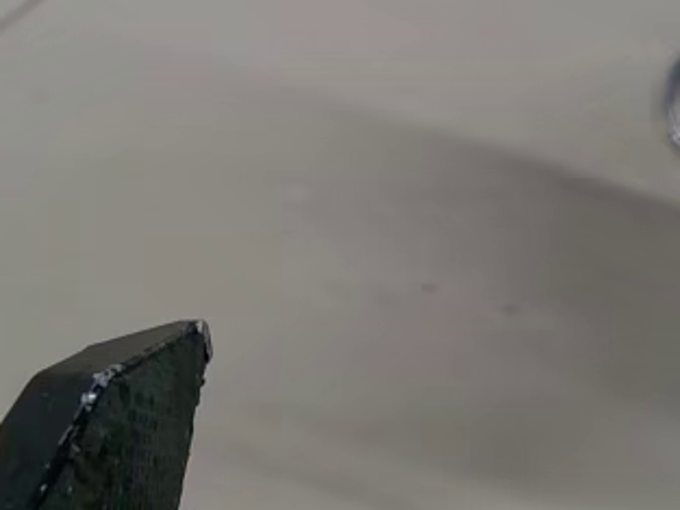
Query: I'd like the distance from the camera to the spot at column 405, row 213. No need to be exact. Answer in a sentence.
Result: The spot at column 405, row 213 has a depth from the camera of 21 centimetres.
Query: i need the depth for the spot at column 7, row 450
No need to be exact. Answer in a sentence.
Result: The camera's distance to the spot at column 7, row 450 comes out to 7 centimetres.
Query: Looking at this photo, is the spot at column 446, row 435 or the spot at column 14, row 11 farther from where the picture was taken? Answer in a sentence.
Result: Of the spot at column 446, row 435 and the spot at column 14, row 11, the more distant from the viewpoint is the spot at column 14, row 11.
